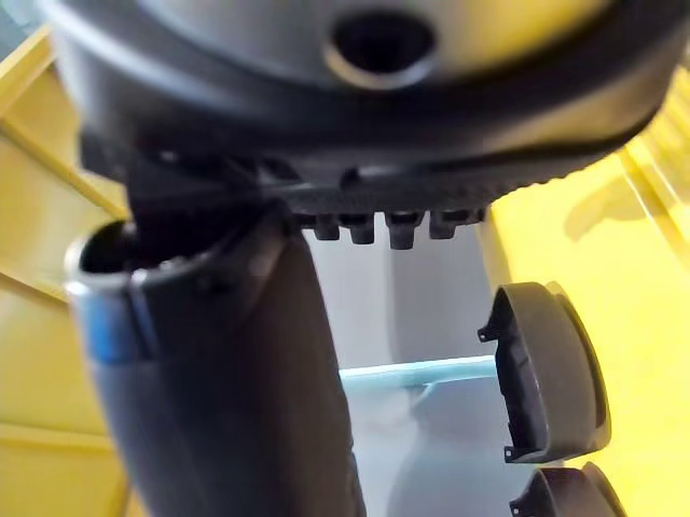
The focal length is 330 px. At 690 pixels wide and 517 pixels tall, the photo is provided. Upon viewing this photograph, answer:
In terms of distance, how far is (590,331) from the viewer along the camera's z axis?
0.691 feet

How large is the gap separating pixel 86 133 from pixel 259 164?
3.4cm

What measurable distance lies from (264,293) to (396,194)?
3.5cm

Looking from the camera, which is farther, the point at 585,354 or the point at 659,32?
the point at 585,354

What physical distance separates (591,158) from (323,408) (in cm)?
7.5

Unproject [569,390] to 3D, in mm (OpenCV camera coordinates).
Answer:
(139, 81, 207)

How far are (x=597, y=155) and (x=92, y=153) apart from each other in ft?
0.332

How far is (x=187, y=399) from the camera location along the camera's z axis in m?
0.049

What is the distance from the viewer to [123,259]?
0.201ft

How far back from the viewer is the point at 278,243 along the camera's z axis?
0.062 metres

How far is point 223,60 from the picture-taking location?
1.93 inches

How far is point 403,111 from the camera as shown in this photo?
0.174 feet

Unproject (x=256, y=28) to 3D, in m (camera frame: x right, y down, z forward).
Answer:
(-0.013, -0.033, 0.046)

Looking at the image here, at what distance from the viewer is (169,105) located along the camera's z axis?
0.172 ft

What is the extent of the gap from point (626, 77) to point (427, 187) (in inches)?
1.45

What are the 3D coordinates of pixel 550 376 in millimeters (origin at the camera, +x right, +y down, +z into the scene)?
(128, 73, 209)

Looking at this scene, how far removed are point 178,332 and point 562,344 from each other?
235 mm

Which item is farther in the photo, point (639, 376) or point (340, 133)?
point (639, 376)

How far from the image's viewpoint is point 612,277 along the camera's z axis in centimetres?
18.2

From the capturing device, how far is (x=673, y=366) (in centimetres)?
14.5
